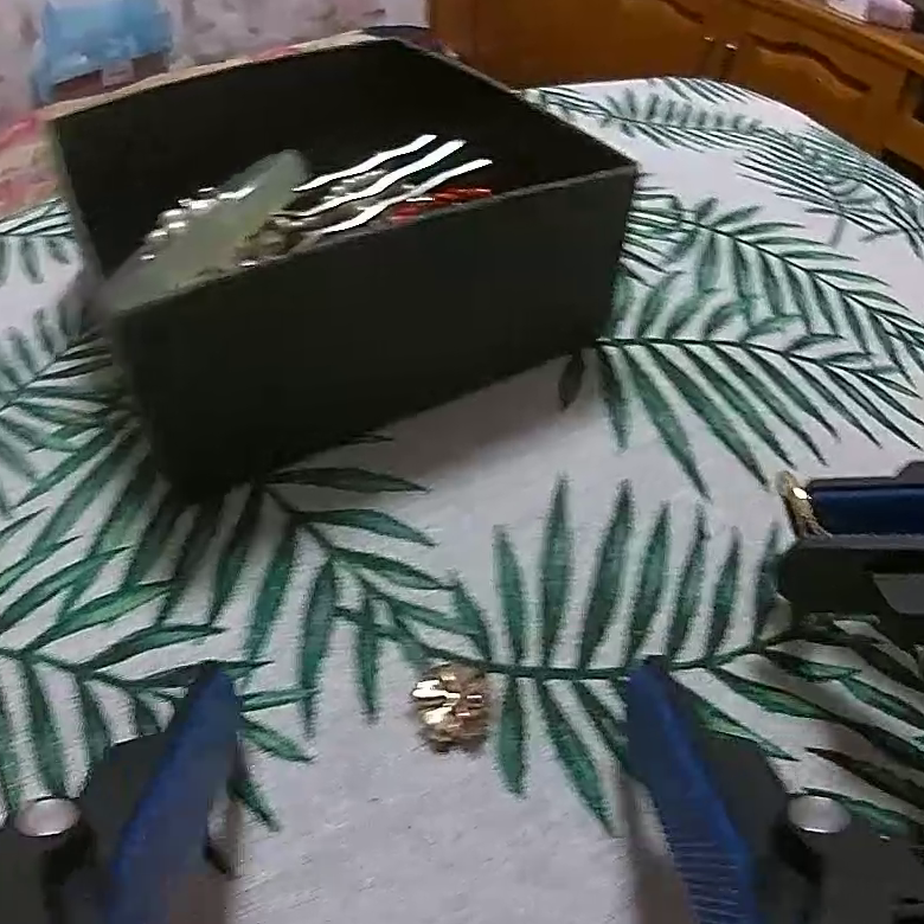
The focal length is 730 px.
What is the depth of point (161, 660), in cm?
13.9
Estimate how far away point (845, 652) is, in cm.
14.3
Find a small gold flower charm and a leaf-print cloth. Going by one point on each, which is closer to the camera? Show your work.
Small gold flower charm: pixel (450, 706), depth ≈ 13.3 cm
Leaf-print cloth: pixel (318, 890), depth ≈ 11.2 cm
Comparison: 11.2 < 13.3
Answer: leaf-print cloth
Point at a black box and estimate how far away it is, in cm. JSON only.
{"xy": [389, 345], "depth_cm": 16.0}
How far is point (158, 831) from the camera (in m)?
0.078
